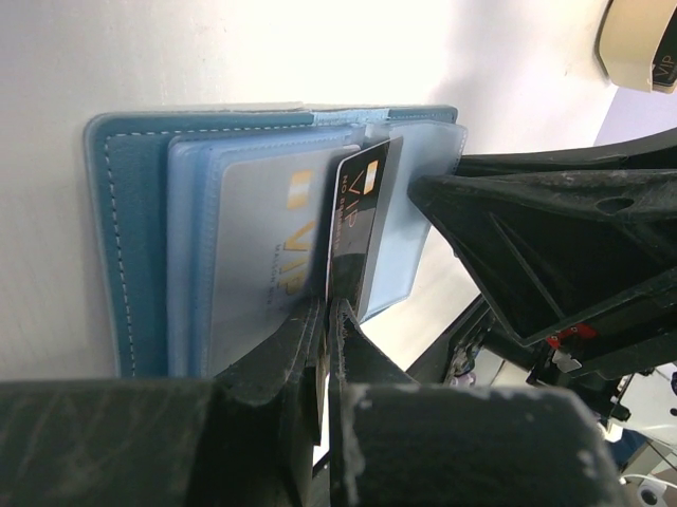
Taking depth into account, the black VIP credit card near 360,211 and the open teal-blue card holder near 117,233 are 3.2 inches apart.
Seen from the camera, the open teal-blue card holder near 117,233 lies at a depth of 3.6 inches.
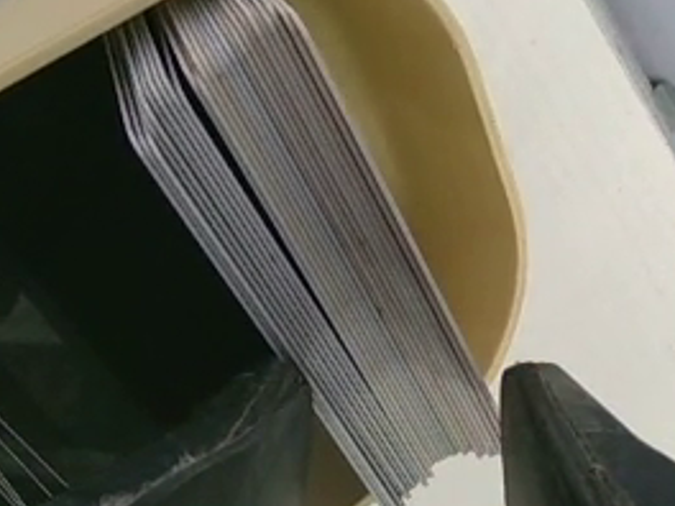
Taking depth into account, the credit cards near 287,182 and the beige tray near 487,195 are 2.0 inches apart.
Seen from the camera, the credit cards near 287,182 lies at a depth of 5.7 inches.
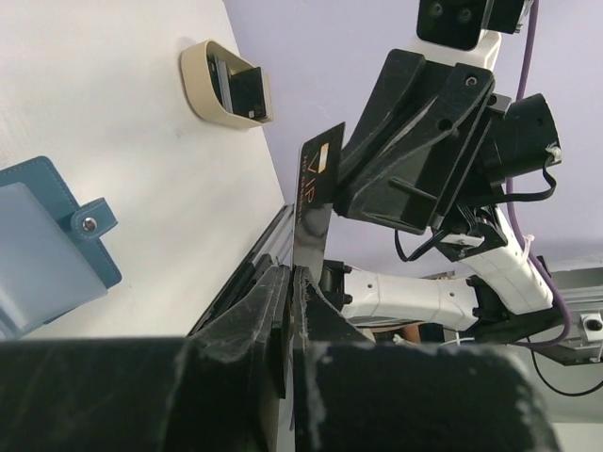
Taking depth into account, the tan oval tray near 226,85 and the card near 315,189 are 18.4 inches apart.
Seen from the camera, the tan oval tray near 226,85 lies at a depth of 21.9 inches.
